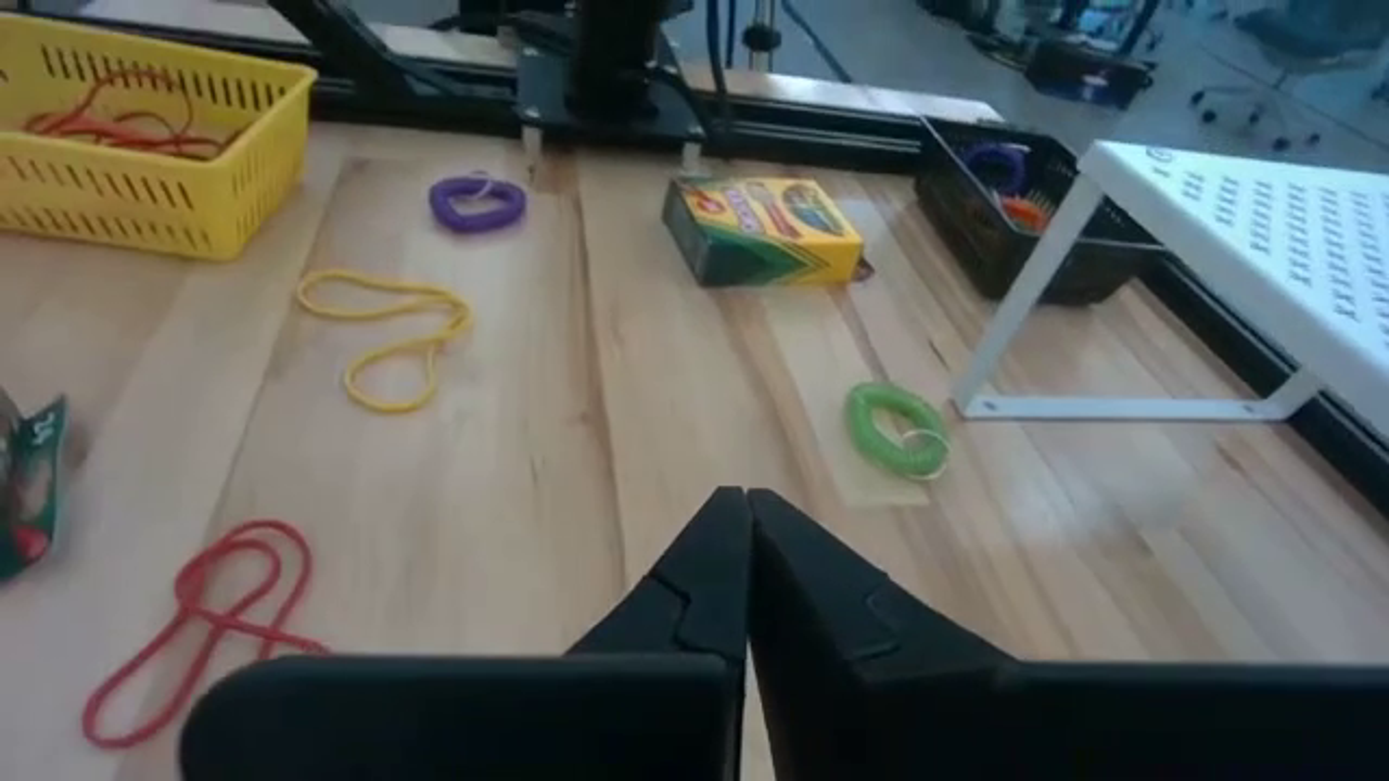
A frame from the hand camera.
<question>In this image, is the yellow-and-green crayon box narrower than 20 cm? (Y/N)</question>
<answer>Y.</answer>
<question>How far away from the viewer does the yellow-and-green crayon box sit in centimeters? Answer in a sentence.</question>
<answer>I'd say 38.6 cm.</answer>
